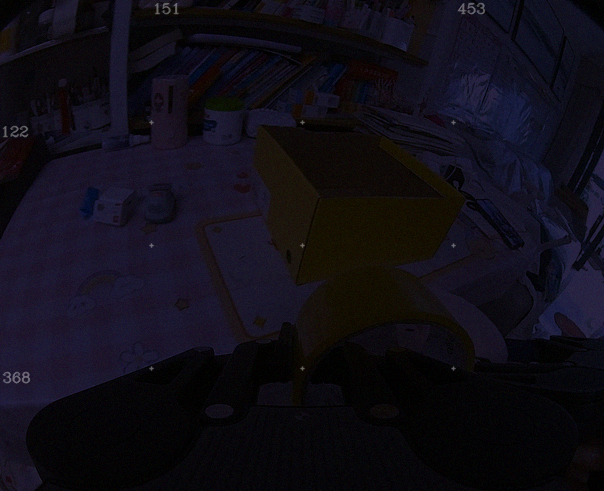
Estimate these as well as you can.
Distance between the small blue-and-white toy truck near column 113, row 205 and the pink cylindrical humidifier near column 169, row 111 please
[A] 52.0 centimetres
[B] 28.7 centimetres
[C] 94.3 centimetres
[B] 28.7 centimetres
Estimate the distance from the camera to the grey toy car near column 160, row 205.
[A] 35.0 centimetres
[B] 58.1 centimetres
[A] 35.0 centimetres
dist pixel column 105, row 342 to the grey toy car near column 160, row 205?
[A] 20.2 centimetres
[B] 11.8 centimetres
[A] 20.2 centimetres
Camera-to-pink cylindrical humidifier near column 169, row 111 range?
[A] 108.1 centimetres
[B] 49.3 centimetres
[B] 49.3 centimetres
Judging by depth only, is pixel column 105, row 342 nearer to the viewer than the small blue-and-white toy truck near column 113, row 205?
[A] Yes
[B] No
[A] Yes
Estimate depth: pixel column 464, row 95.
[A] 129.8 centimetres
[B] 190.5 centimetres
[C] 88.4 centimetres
[A] 129.8 centimetres
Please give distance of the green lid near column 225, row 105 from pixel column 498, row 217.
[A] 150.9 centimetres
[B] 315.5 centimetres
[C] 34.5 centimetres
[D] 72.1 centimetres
[D] 72.1 centimetres
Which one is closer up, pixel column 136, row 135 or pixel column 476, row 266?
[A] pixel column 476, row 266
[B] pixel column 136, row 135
[A] pixel column 476, row 266
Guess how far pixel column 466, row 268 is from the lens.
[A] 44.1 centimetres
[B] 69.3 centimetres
[A] 44.1 centimetres
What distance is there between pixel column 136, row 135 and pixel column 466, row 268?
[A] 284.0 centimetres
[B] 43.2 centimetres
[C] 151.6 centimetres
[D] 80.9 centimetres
[D] 80.9 centimetres
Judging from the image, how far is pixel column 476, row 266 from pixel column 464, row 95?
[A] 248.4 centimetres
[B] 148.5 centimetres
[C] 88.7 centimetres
[B] 148.5 centimetres
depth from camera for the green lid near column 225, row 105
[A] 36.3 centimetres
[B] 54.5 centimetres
[B] 54.5 centimetres
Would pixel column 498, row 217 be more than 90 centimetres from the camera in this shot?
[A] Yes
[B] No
[B] No
